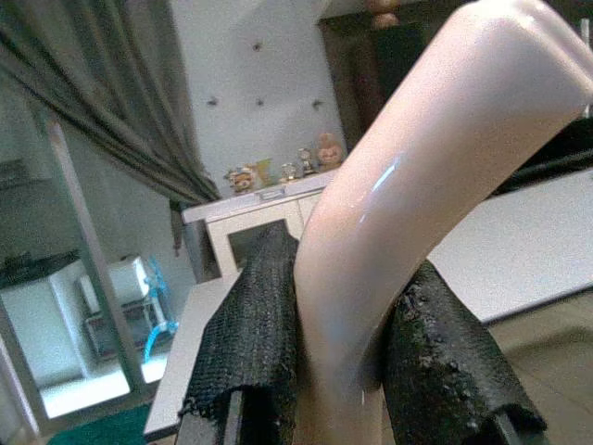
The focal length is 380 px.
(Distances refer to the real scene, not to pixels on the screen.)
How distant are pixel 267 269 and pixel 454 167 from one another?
0.04m

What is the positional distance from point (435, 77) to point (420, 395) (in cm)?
5.0

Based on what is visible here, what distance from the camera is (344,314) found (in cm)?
6.7

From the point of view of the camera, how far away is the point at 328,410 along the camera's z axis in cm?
7.4

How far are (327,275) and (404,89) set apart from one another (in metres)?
0.03

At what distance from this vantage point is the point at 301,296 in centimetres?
7.0

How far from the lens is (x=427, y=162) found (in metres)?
0.06

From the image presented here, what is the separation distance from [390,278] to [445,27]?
4.3 centimetres

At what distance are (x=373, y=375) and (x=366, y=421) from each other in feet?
0.04

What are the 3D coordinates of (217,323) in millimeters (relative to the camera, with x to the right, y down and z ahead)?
(-13, 17, 62)

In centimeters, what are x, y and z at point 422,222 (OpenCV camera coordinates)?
(2.1, 0.1, 6.3)

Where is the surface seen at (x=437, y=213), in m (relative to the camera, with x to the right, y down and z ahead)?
(0.024, -0.001, 0.063)

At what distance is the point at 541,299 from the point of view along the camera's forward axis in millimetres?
598

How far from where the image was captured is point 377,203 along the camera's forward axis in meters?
0.06

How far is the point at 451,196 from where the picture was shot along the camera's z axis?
0.203 feet

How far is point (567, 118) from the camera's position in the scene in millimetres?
61

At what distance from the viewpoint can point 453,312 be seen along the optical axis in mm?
63

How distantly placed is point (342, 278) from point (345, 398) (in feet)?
0.09
